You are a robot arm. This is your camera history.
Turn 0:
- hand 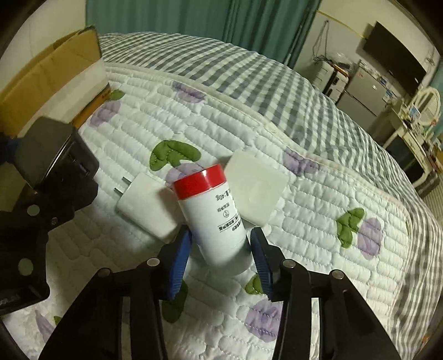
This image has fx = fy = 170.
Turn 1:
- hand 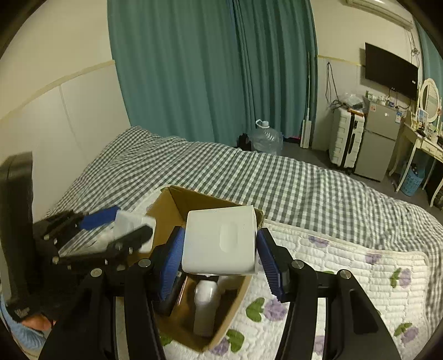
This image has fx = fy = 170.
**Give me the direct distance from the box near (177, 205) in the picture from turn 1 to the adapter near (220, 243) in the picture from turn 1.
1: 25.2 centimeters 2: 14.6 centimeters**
1

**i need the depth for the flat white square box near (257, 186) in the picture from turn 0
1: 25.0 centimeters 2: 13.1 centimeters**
2

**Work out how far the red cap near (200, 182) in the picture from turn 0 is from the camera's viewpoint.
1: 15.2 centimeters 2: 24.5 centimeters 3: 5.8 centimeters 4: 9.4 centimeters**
4

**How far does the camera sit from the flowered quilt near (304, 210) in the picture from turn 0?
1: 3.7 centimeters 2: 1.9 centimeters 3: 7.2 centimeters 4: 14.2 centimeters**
4

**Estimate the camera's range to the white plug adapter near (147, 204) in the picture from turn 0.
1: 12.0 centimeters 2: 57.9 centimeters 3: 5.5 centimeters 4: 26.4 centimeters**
1

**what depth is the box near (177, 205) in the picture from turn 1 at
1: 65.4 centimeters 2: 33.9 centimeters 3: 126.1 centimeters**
2

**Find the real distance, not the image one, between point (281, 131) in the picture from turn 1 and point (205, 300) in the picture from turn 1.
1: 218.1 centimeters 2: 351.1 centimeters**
1

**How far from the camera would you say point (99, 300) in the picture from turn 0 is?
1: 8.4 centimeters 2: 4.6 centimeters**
2

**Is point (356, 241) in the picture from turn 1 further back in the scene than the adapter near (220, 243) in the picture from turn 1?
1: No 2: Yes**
2

